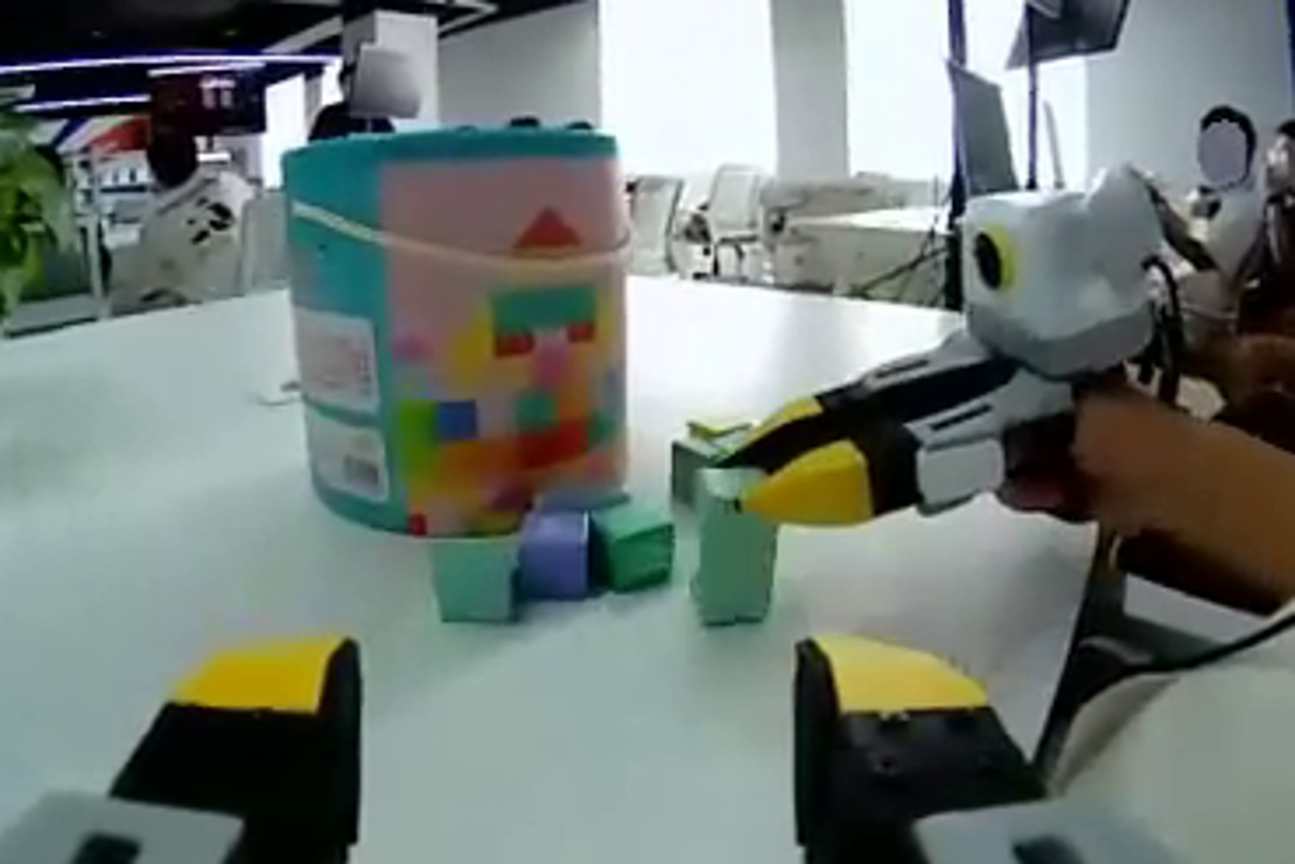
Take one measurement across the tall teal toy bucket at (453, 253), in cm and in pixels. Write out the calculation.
Physical size ≈ 17.2 cm
Edges: (295, 332), (624, 332)
Size in pixels = 624 - 295 = 329 px
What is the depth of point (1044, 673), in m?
0.217
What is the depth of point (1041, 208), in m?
0.234
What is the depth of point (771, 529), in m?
0.270
